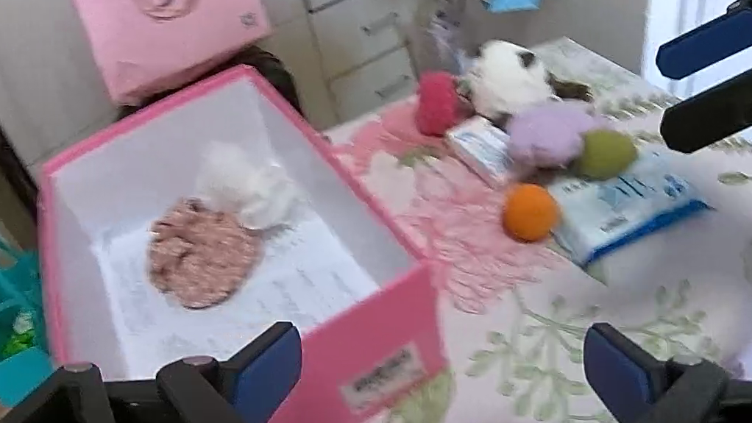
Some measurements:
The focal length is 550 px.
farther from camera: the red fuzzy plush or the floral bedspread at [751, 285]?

The red fuzzy plush

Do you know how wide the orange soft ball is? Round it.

Approx. 4 cm

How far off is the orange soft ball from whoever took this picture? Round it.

Approx. 40 cm

